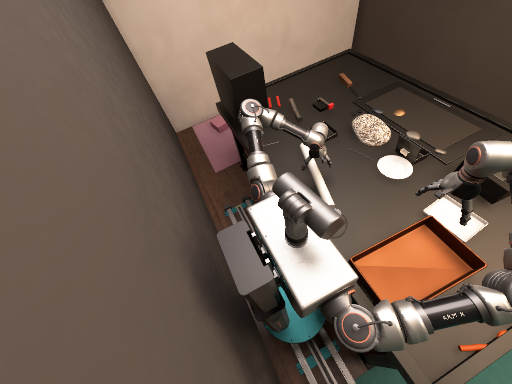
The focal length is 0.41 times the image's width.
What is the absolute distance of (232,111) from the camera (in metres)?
1.68

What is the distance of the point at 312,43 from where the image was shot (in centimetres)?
303.4

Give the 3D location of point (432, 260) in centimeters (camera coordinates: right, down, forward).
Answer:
(76.3, 29.6, 96.5)

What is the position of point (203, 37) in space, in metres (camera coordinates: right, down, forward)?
(-0.573, -1.687, 2.435)

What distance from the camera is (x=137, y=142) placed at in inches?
31.32

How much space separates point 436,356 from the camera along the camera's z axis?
31.16 inches

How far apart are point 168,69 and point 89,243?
2742 millimetres

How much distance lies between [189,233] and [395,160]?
120.7 cm

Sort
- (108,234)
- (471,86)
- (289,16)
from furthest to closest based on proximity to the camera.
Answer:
(289,16) > (471,86) > (108,234)

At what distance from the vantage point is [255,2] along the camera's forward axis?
95.25 inches

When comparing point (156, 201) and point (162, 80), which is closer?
point (156, 201)

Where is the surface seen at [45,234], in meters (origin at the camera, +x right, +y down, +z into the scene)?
(-0.225, 0.045, 0.239)

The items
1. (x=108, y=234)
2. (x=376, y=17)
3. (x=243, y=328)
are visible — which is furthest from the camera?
(x=376, y=17)

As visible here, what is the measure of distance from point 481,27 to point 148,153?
305.5cm

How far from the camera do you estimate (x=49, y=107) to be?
1.184ft

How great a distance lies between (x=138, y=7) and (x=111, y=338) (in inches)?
107.97

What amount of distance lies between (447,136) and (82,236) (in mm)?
1753

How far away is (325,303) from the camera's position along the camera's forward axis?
1.997 feet

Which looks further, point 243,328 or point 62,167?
point 243,328

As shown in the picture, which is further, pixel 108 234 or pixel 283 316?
pixel 283 316

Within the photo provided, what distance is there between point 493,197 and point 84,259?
1543mm

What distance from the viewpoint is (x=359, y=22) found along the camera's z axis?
313.4cm

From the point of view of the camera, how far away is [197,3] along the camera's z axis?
2213 mm
